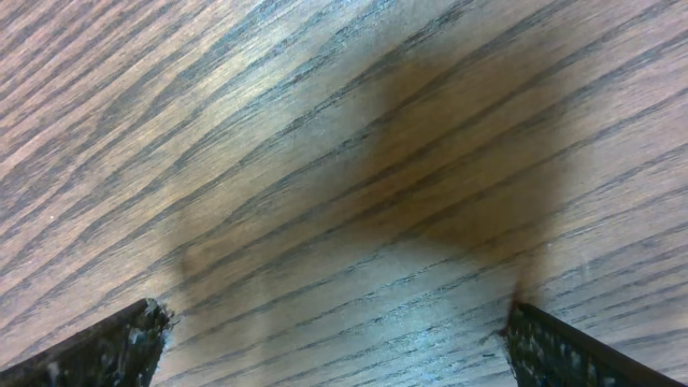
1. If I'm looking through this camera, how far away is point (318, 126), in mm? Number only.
89
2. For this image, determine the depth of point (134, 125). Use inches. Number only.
3.8
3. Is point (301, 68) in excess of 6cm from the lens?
yes
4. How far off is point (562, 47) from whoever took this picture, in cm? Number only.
7.6
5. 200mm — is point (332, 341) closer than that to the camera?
yes
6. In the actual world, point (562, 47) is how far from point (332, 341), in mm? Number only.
99
